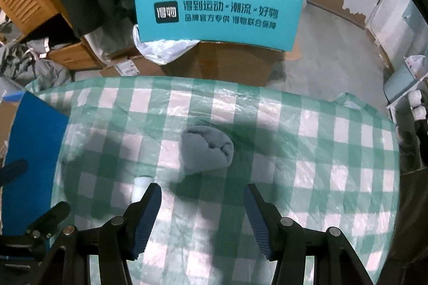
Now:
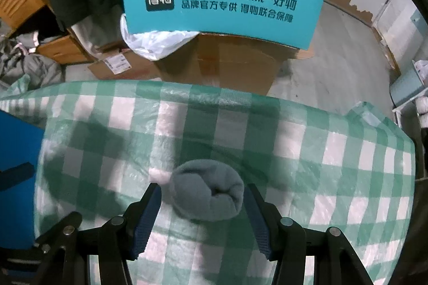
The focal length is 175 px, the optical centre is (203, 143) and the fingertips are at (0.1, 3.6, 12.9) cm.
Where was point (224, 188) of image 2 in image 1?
[218, 145]
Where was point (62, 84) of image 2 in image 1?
[85, 80]
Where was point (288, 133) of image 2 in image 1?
[268, 111]
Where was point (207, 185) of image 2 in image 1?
[206, 143]
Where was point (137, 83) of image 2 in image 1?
[154, 78]
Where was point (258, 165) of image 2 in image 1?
[245, 135]
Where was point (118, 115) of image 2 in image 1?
[137, 102]
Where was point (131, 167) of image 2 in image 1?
[147, 141]
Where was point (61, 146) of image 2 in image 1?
[87, 127]
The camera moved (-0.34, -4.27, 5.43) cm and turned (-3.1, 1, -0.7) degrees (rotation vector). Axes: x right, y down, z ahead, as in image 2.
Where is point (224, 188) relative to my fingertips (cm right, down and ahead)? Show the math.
In image 1: (218, 145)
Lens distortion: small
Without the rotation = (218, 145) rotated by (3.1, -1, 0.7) degrees = (215, 136)
Disparity in y = 136 - 188 = -52 px
Pixels from centre = 136 - 143 = -7 px
Depth = (focal length * move down - pixels from centre * move ahead) / disparity = (175 * (-4.27) - (-7) * 5.43) / (-52) = (-747.25 - (-38.01)) / (-52) = -709.24 / (-52) = 13.6 cm
Right of the camera = (x - centre x) * depth / focal length = (224 - 203) * 13.6 / 175 = 1.6 cm
Down from the camera = (y - centre y) * depth / focal length = (188 - 143) * 13.6 / 175 = 3.5 cm
From the fingertips = (right, down, depth) - fingertips = (1.6, 3.5, 13.6) - (0.1, 3.6, 12.9) = (1.5, -0.1, 0.7) cm
Between the fingers? maybe
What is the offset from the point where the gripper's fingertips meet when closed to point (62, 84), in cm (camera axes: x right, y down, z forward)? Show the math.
In image 1: (85, 80)
Lens distortion: too large to triangulate
Estimated depth ~ 18.7 cm
Right of the camera ~ -21.2 cm
Down from the camera ~ -9.0 cm
From the fingertips = (right, down, depth) - fingertips = (-21.2, -9.0, 18.7) - (0.1, 3.6, 12.9) = (-21.3, -12.6, 5.8) cm
Between the fingers? no
